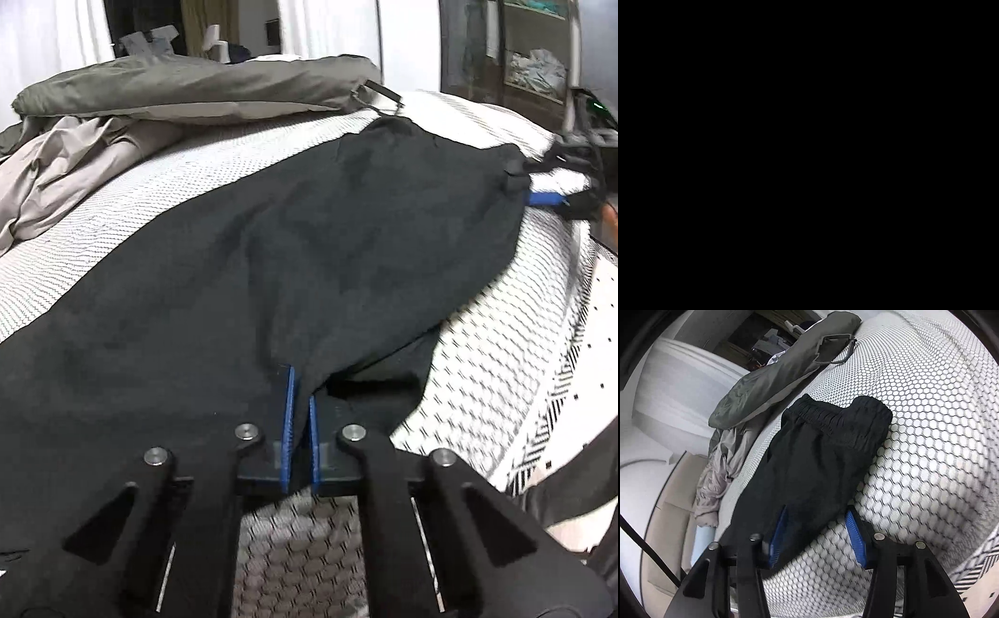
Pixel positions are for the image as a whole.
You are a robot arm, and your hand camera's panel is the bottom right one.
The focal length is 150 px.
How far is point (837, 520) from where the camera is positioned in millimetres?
151

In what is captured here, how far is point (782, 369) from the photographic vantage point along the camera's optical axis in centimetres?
41.1

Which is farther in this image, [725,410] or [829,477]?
[725,410]

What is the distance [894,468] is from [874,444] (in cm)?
3.1

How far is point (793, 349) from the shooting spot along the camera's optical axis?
375 mm

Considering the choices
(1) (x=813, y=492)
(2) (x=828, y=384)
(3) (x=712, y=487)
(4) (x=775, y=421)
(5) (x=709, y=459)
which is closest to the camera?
(1) (x=813, y=492)

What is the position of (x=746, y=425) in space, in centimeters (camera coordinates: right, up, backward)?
(-36.5, 23.6, -68.6)

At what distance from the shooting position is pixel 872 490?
0.443ft

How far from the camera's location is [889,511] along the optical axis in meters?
0.113

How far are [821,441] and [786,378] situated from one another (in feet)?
1.356

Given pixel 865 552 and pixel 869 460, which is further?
pixel 869 460

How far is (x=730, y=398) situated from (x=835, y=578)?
84.2cm

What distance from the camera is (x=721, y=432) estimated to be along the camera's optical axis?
95.1cm

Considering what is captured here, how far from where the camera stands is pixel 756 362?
2259 mm

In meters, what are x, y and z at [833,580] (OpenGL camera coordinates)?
(0.020, -0.117, -0.118)

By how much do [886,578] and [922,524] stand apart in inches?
2.66

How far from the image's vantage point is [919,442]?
0.365 feet
